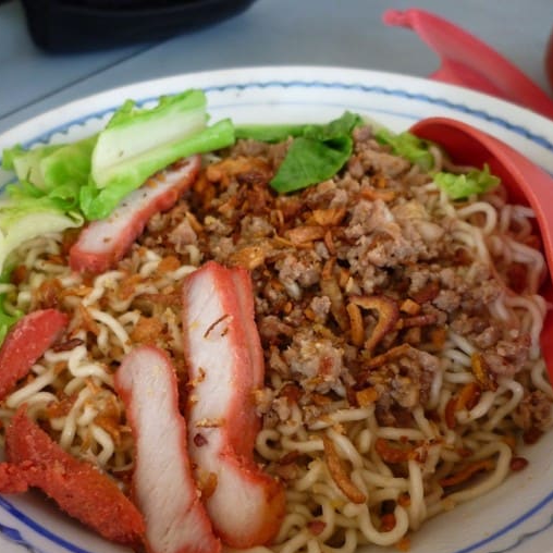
Depth ordering question: point (221, 351) in front of the red plastic spoon @ (474, 61) relative to the camera? Return a boolean.
True
the camera and the crispy fried onion bit @ (341, 472) more than 4.9 inches apart? Return a boolean.
True
Estimate how far the crispy fried onion bit @ (341, 472) lies from the red-edged pork slice @ (226, 408) in the physical scene. Answer in inches.
1.1 inches
In terms of distance to the camera, which is greater: the red-edged pork slice @ (226, 408) or point (42, 86)?
Point (42, 86)
From where this photo was taken, how far away is point (523, 278)? Answer in inches.
10.3 inches
Depth estimate for point (236, 170), please. Answer in inches.
11.1 inches
